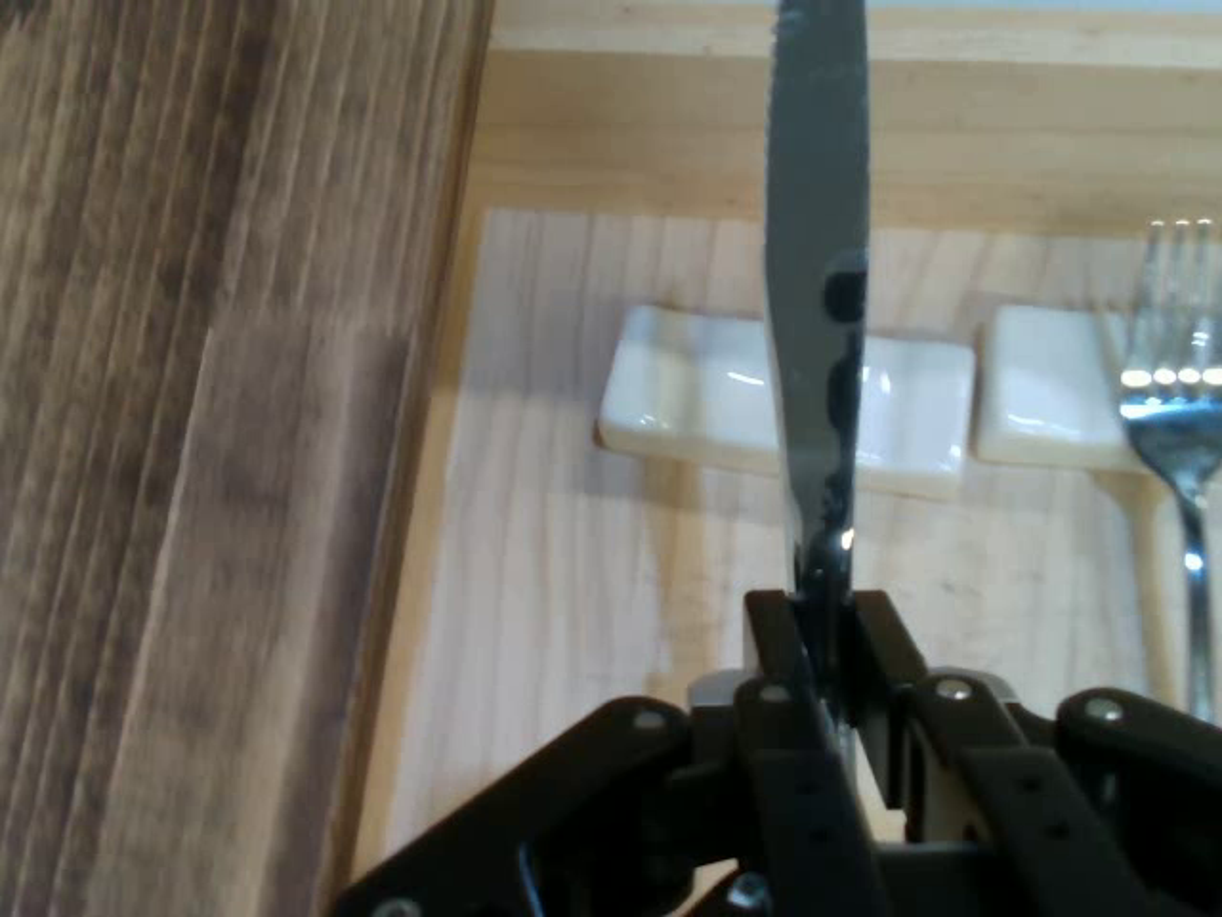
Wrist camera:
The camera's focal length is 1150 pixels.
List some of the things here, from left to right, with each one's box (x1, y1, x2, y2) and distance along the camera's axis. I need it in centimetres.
1. light wooden tray: [353, 0, 1222, 873]; 35.2 cm
2. white ceramic cutlery rest: [600, 306, 974, 499]; 34.1 cm
3. white ceramic cutlery rest: [976, 306, 1142, 472]; 32.5 cm
4. silver fork: [1119, 220, 1222, 722]; 31.2 cm

